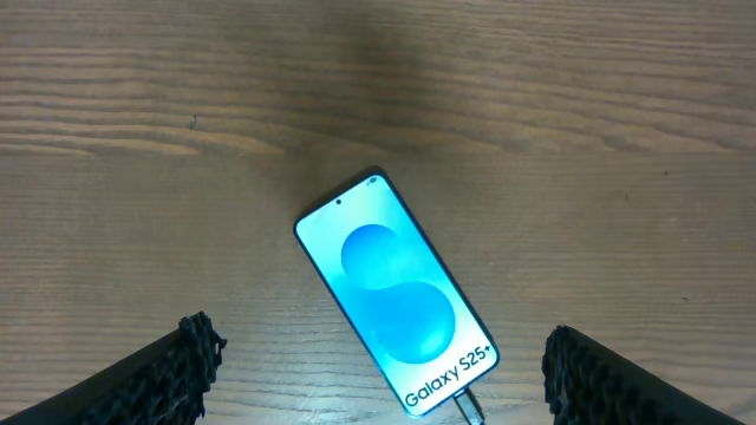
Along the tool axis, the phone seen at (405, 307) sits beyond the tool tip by 13 centimetres.
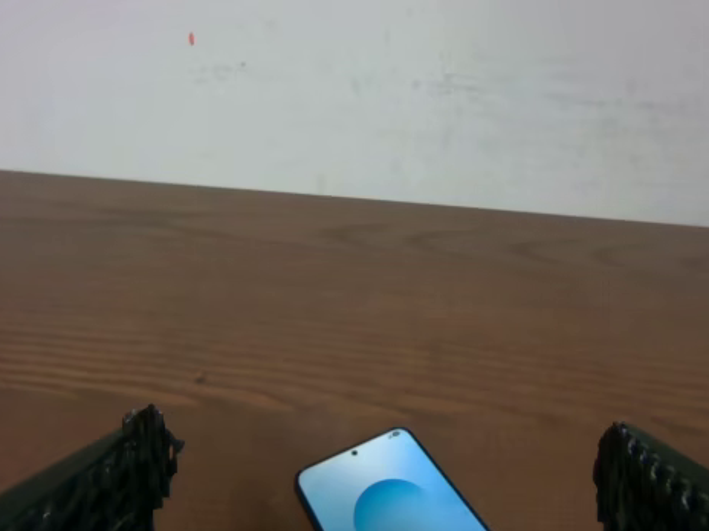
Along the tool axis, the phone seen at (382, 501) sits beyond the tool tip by 11 centimetres.
